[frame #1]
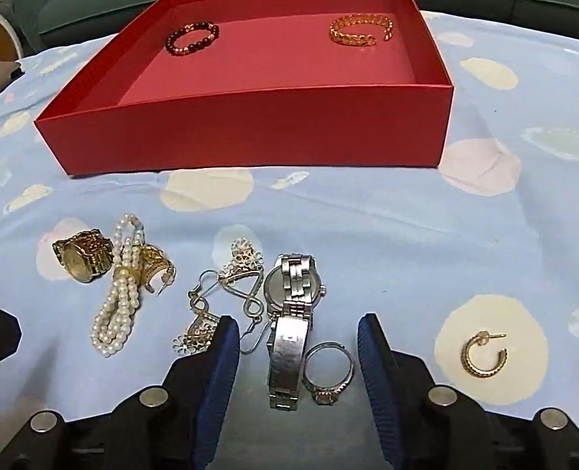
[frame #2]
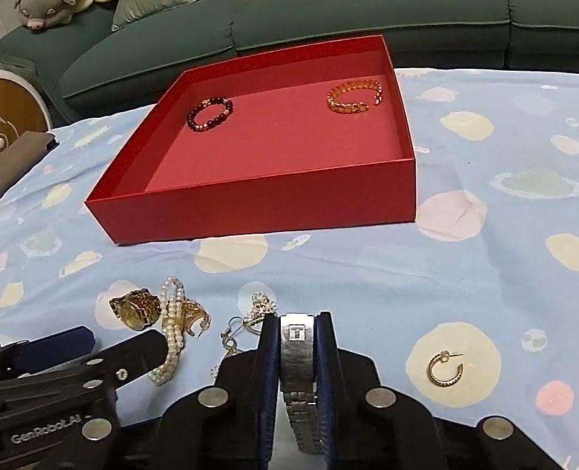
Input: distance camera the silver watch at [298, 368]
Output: 10.5 cm.
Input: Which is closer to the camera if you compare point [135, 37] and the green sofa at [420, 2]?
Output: The green sofa at [420, 2].
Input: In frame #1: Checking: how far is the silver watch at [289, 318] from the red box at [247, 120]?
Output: 10.1 cm.
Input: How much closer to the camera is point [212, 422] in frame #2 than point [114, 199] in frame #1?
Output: 13.6 cm.
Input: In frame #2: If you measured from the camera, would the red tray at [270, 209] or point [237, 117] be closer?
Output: The red tray at [270, 209].
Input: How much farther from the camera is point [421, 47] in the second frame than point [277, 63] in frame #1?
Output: 50.7 cm.
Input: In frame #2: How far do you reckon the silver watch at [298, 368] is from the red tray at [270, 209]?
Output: 15.0 cm.
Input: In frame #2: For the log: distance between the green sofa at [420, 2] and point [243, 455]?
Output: 93.8 cm.
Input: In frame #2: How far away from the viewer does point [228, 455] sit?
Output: 6.3 cm.
